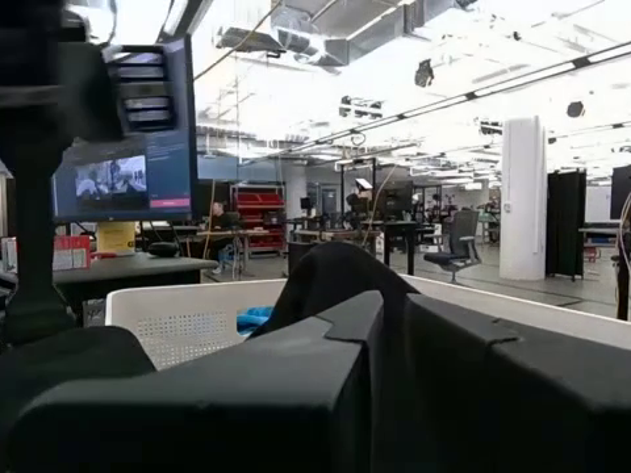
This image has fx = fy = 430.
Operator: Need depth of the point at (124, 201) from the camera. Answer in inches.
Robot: about 45.8 in
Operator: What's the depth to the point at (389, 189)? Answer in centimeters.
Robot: about 505.5 cm
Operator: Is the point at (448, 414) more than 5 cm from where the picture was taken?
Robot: yes
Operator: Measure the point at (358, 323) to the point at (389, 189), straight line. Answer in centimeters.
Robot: about 509.0 cm
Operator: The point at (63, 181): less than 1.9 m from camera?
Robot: yes
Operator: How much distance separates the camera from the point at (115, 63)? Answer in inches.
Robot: about 11.4 in
